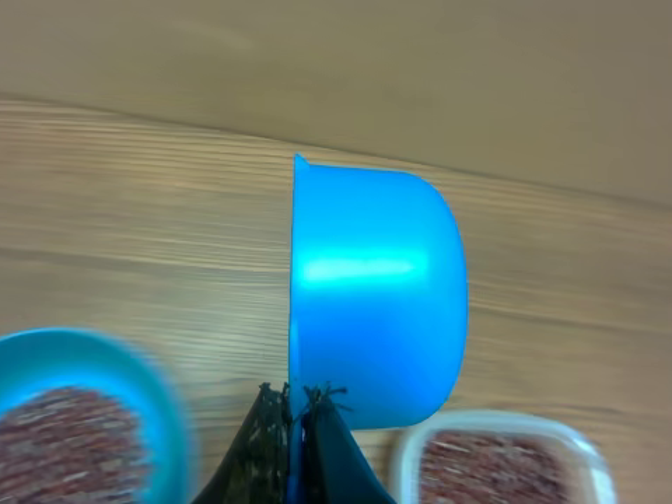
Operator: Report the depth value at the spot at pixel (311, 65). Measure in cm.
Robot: The camera is 40.3 cm from the spot at pixel (311, 65).
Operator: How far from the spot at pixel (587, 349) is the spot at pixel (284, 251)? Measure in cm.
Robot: About 32.2 cm apart.
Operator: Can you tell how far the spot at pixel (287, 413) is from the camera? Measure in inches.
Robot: It's 3.1 in away.
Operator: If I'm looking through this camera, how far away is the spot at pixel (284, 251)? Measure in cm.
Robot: Roughly 43.7 cm.
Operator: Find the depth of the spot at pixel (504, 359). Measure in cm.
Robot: 44.8 cm.
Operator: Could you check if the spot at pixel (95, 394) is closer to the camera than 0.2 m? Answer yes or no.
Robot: no
